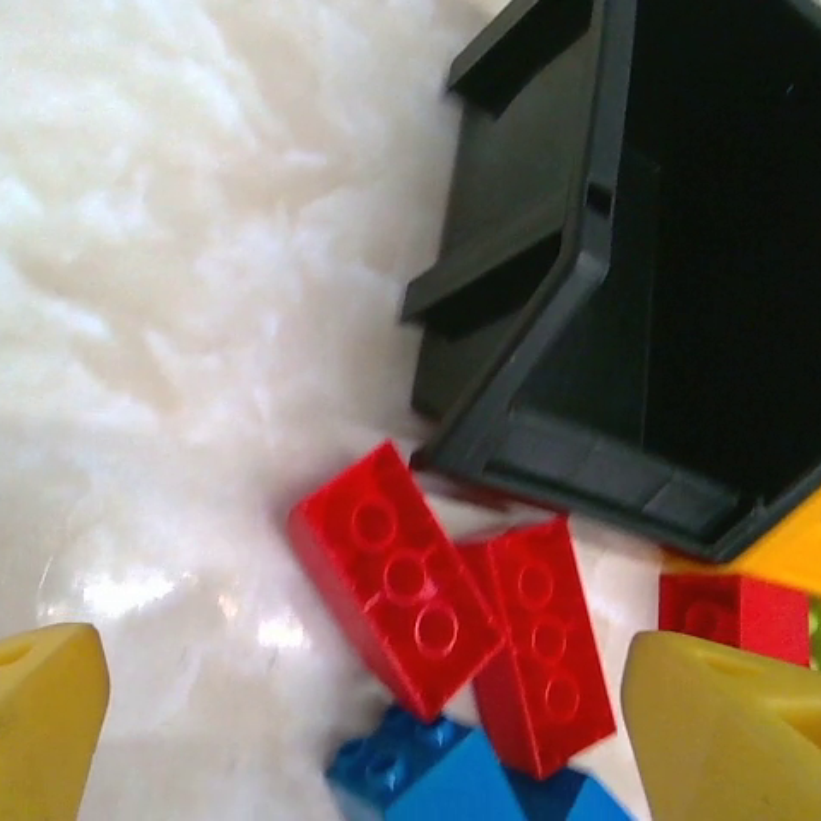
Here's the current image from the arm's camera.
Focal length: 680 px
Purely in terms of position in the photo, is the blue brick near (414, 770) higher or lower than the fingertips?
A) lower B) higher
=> A
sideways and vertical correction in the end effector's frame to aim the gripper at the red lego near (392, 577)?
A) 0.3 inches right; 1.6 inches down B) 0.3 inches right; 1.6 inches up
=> A
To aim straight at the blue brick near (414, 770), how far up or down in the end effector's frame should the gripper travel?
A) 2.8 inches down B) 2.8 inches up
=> A
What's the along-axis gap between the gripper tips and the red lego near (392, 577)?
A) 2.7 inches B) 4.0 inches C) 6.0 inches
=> A
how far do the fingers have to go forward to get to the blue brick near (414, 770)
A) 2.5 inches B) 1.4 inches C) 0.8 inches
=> B
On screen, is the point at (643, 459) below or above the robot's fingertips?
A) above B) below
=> A
